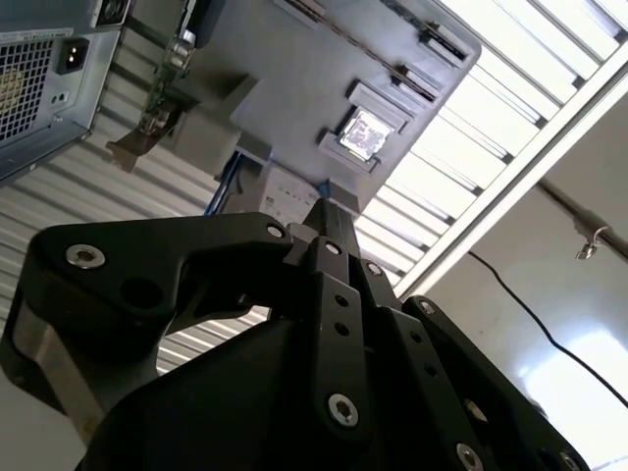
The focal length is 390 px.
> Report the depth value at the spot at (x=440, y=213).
~0.390 metres
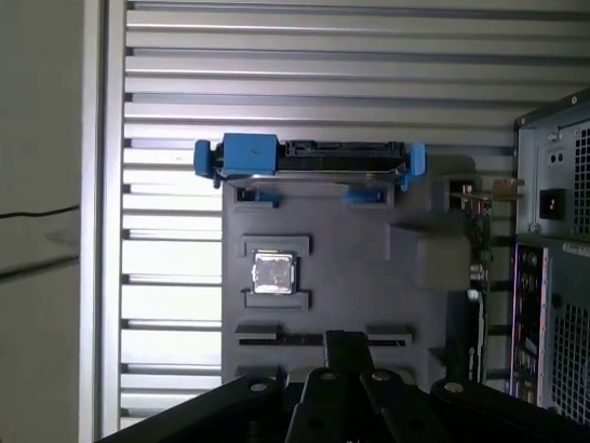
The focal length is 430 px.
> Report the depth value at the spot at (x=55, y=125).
~1.189 metres
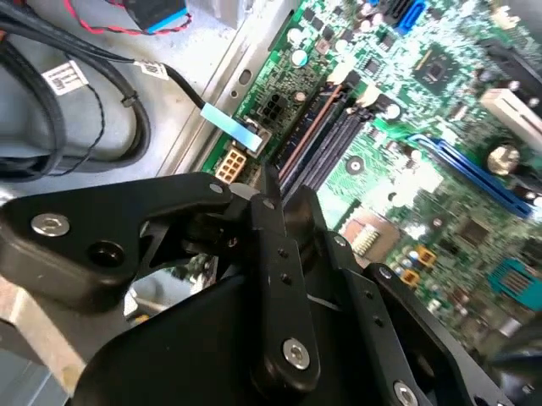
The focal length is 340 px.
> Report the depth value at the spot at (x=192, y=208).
~0.095 metres
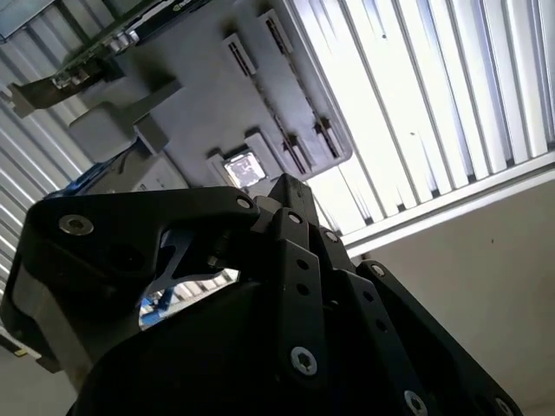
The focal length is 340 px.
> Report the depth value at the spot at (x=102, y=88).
~0.324 metres
